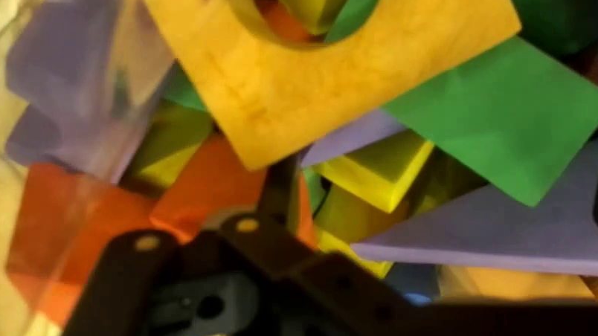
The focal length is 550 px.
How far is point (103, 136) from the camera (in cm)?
16.9
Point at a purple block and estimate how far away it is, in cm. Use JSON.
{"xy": [483, 231], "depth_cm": 19.3}
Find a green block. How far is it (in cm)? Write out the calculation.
Location: (509, 112)
Edge pixels: (461, 161), (537, 49)
Size in the image = √((537 − 461)² + (161 − 49)²) = 135 px
Physical size ≈ 3.6 cm
Distance = focal length × physical size ÷ size in the image = 550 × 3.6 ÷ 135 = 14.7 cm
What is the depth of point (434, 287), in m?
0.24
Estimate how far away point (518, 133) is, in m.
0.15
